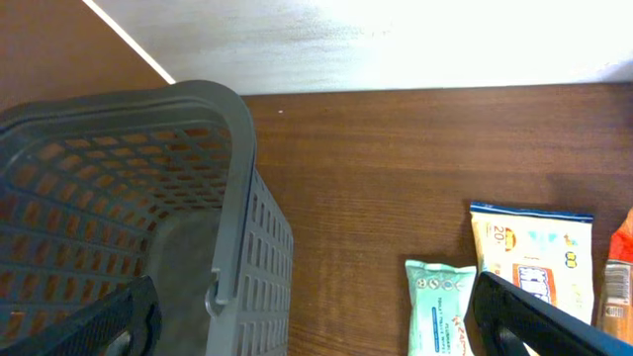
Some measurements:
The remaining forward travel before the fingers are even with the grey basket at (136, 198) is 0.323 metres.
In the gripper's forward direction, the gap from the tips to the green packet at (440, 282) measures 0.230 metres.
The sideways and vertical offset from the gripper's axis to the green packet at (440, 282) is 0.153 metres to the right and 0.218 metres down.
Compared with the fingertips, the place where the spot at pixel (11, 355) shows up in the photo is lower.
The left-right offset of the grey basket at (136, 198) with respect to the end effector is 0.257 metres to the left.
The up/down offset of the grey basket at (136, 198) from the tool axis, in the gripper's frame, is 0.152 metres down.
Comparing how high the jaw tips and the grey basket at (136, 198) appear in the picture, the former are lower.
